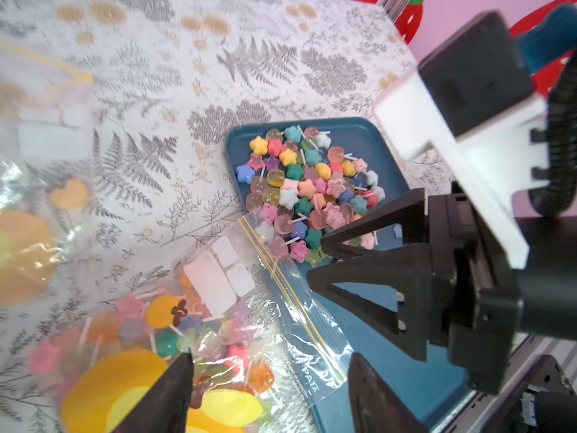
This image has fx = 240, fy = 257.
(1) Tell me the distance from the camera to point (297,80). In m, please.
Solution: 0.396
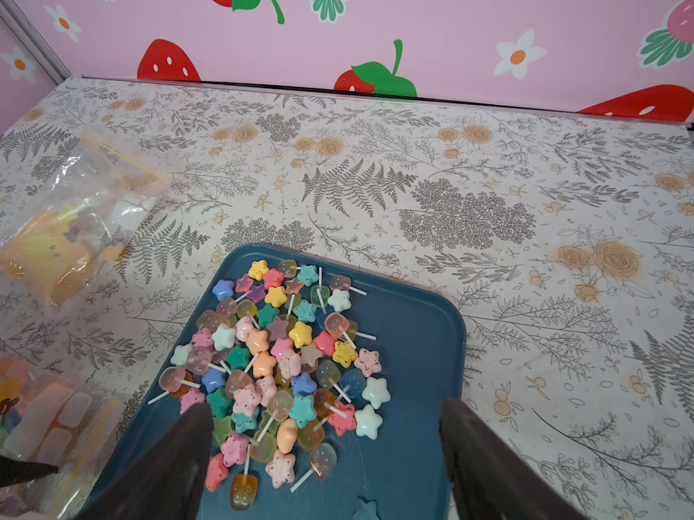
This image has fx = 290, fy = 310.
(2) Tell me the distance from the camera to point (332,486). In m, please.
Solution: 0.239
